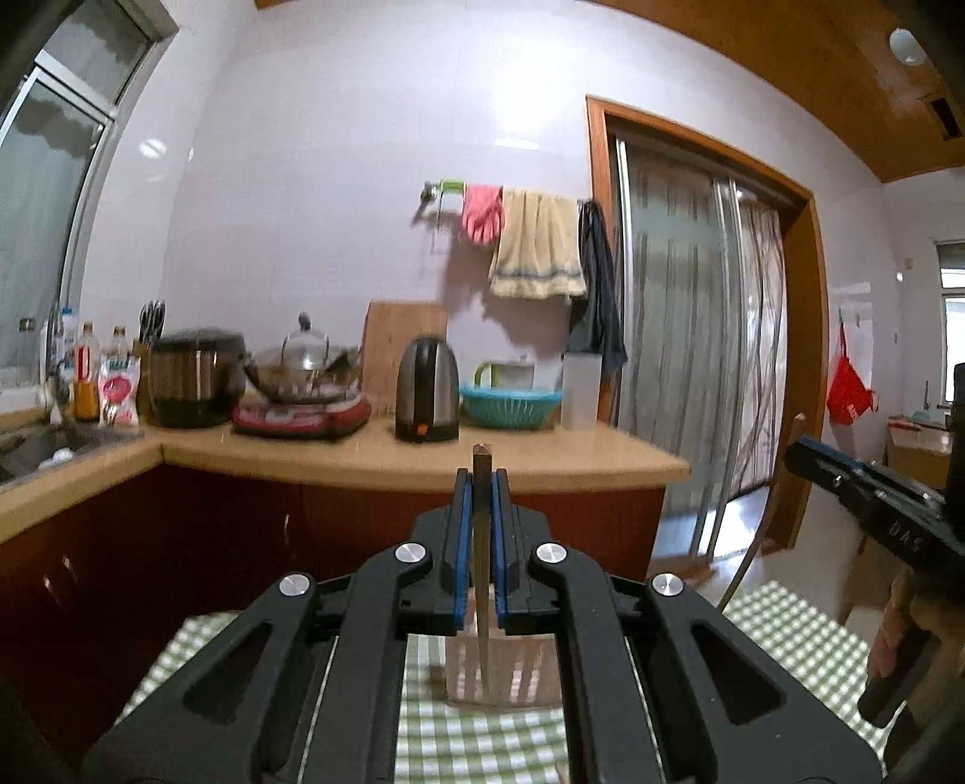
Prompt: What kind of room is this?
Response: A kitchen

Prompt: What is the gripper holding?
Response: It is holding a long, thin stick, upright between its jaws.

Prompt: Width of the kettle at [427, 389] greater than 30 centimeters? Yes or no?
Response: No

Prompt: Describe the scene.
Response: A kitchen counter with dark red cabinets holds a sink, bottles, cooking appliances, a kettle and a teal basket, with towels hanging on the wall near a sliding door. In front, a black gripper is positioned over a green and white checkered surface with a pale container on it. Part of another gripper and a person's hand can be seen at the right.

